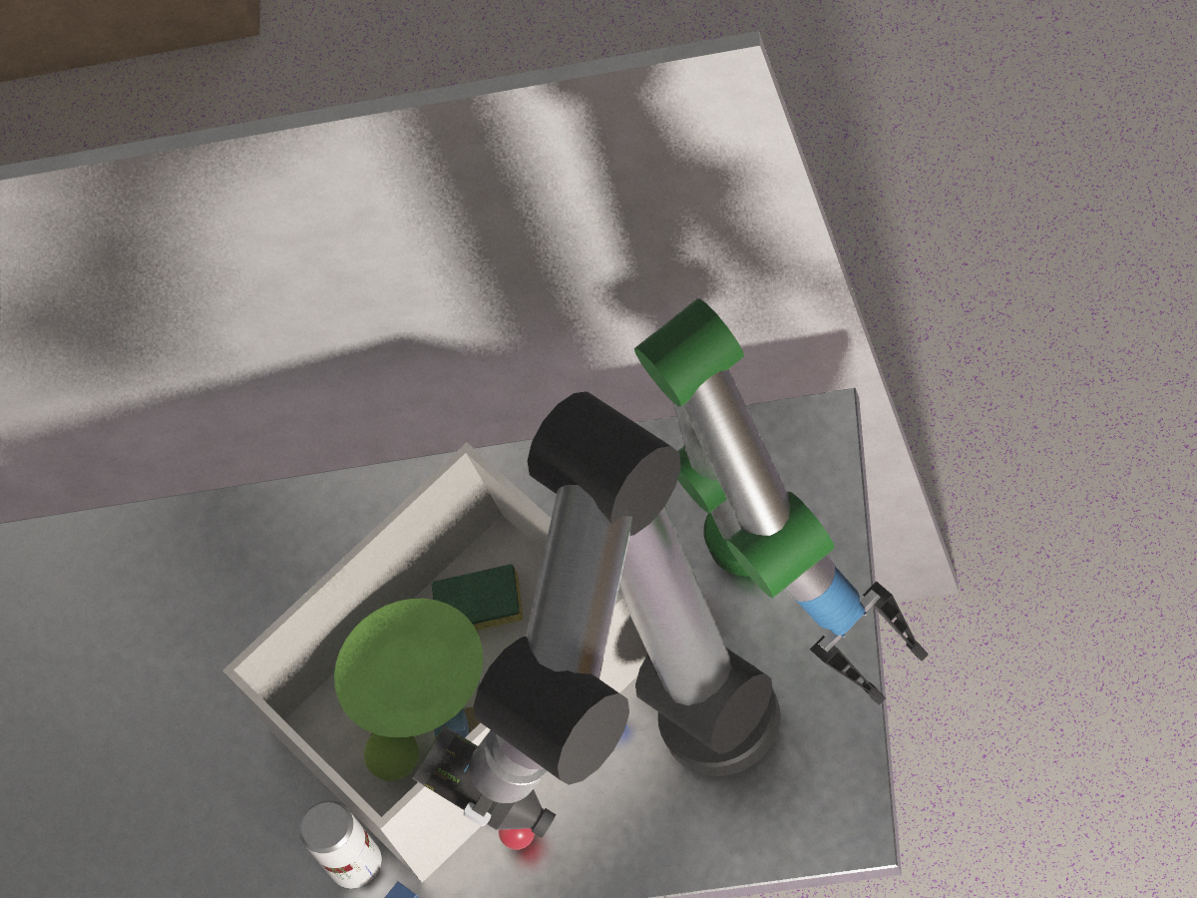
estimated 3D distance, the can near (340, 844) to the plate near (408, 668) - 25 cm
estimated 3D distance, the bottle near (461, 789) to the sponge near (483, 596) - 56 cm
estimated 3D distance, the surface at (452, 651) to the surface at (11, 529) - 68 cm
